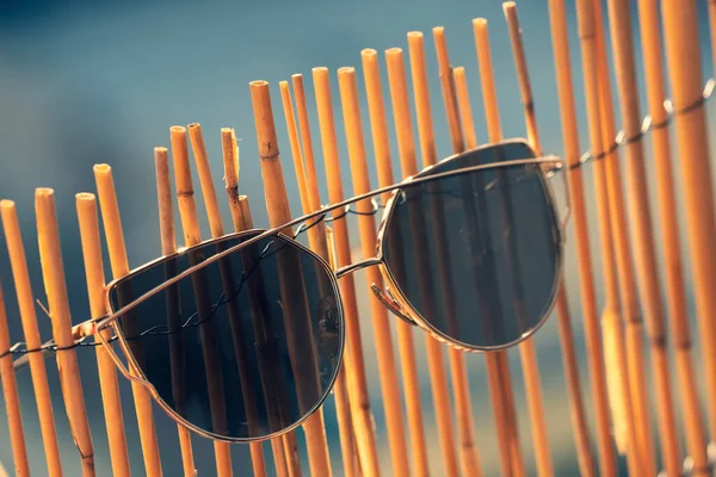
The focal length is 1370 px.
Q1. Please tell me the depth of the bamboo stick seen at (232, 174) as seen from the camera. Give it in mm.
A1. 356 mm

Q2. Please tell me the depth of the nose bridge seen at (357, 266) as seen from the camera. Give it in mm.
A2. 375 mm

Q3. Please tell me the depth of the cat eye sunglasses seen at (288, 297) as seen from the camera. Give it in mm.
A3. 369 mm

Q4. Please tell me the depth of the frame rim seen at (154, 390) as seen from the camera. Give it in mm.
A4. 357 mm

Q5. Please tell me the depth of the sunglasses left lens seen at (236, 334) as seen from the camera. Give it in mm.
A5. 365 mm

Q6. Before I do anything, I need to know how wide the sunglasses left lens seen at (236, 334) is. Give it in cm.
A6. 5.9 cm

